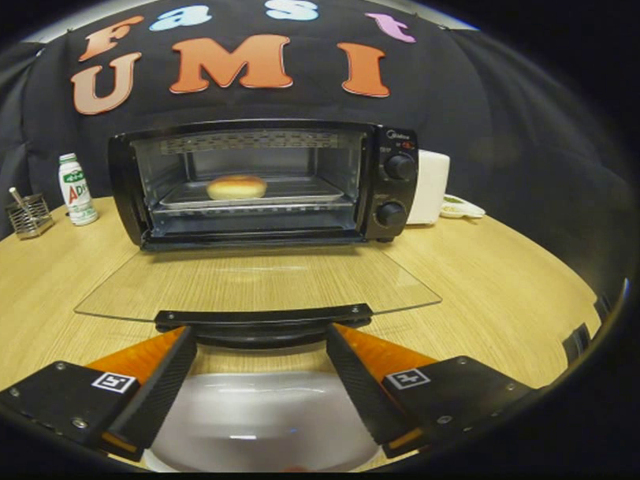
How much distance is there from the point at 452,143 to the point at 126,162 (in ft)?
3.228

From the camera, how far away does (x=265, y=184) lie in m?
0.319

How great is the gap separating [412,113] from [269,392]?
0.929m

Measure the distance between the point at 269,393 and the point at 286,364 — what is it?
1.31 inches

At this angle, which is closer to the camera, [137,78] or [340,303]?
[340,303]

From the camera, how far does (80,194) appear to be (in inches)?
13.80

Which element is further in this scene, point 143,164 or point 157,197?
point 157,197

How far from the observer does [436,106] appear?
73.2cm

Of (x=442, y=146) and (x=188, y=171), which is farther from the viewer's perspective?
(x=442, y=146)

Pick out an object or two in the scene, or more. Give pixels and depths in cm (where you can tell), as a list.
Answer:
- small dish [462,207]: 53.4 cm
- empty white plate [261,420]: 11.6 cm
- round wooden table [505,294]
- wire mesh holder [30,214]
- metal tray [302,194]: 32.5 cm
- black toaster oven [394,190]: 29.3 cm

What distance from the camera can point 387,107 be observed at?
726 millimetres

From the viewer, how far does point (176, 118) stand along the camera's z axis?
629 millimetres

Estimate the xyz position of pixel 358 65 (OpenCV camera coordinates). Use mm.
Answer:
(169, -635, 637)

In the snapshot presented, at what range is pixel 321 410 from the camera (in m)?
0.128

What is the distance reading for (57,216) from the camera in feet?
1.466

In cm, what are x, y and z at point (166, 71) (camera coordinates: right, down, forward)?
(-43.2, -62.4, 52.8)

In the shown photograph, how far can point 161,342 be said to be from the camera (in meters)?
0.110

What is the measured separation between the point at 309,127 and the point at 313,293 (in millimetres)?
196
